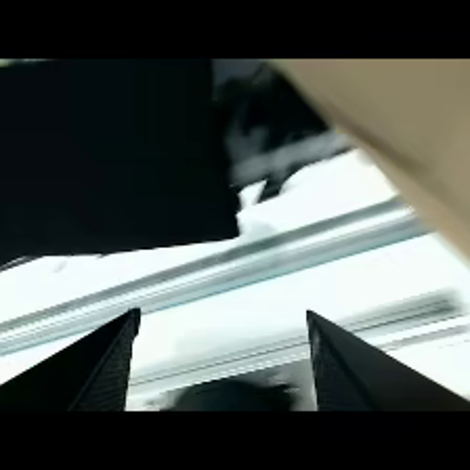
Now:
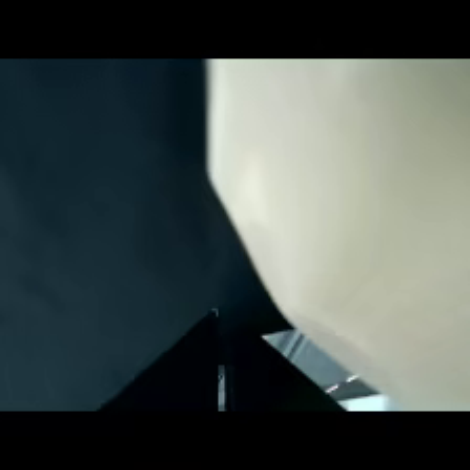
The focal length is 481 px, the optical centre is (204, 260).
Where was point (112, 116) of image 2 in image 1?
out of view
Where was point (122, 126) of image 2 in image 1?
out of view
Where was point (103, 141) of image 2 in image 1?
out of view
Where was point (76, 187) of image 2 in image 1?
out of view
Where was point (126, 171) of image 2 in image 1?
out of view
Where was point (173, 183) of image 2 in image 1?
out of view
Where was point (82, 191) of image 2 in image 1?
out of view
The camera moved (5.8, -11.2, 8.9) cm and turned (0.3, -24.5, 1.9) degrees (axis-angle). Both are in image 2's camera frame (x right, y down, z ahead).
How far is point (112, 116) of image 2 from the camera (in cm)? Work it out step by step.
Same point in image 1: out of view, so can't triangulate
Depth by eye ≈ 13.2 cm
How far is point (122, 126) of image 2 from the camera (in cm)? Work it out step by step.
Same point in image 1: out of view, so can't triangulate
Depth by eye ≈ 13.2 cm
